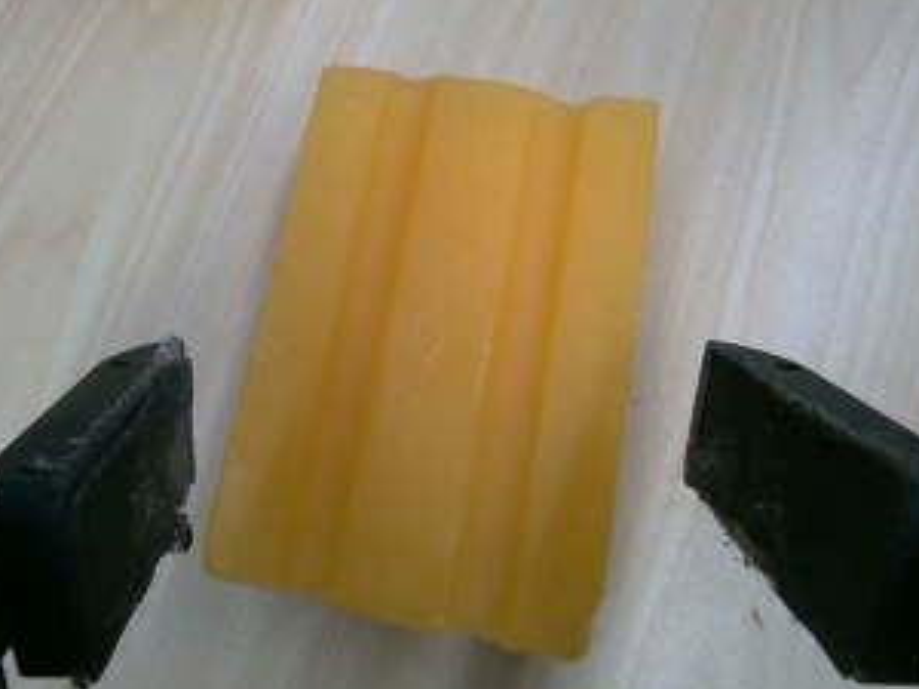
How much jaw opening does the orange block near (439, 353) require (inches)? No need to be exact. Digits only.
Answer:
3
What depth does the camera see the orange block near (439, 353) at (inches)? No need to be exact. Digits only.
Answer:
5
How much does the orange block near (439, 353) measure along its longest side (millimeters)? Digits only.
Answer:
104
